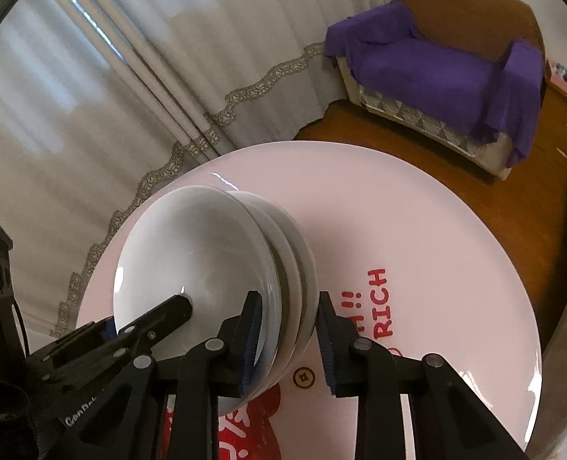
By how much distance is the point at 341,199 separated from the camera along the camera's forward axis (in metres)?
0.177

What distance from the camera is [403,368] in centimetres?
6.7

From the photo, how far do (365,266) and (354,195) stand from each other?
5.6cm

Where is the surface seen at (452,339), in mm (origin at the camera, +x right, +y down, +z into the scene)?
(99, 64, 106)

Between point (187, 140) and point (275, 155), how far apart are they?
0.661 metres

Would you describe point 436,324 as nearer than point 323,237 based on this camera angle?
Yes

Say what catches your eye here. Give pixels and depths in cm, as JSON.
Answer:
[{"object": "curtain", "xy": [133, 96], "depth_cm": 57.4}, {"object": "purple-covered sofa", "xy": [440, 72], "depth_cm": 57.7}]

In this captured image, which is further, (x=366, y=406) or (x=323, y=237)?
(x=323, y=237)

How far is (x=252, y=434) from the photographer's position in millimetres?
119

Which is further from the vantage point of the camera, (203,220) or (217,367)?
(203,220)

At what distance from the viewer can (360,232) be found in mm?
159

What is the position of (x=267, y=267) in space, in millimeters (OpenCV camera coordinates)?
(-7, 16, 103)

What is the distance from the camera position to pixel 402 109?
2.505 feet

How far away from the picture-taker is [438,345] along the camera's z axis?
4.26 inches

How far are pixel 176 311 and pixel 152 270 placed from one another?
0.031m

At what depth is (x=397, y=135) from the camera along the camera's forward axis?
888mm

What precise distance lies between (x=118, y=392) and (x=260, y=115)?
40.14 inches

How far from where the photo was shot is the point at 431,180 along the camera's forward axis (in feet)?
0.504
